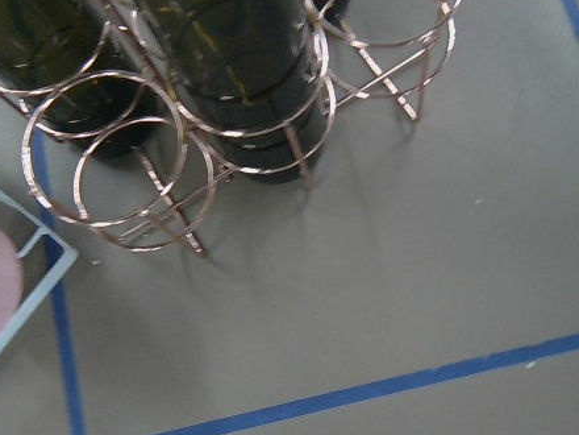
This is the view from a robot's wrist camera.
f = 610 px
What distance separates pixel (442,226) from the camera?
=> 40.4 centimetres
What's the camera-distance offset of pixel (492,177) beyond pixel (208,102)?
=> 9.2 centimetres
Let me know the depth of pixel (565,347).
=> 37.3 centimetres
Pixel (208,102) and pixel (565,347): distance?
=> 26.1 centimetres
Is pixel (261,207) more than 19 centimetres from where the picture was taken? Answer yes or no.
=> yes
Estimate depth: pixel (257,309).
=> 40.4 centimetres
How far into the scene is pixel (395,361), counting from the camera?
=> 38.4 centimetres
distance from pixel (442,226) to pixel (257,309)?
=> 13.5 centimetres
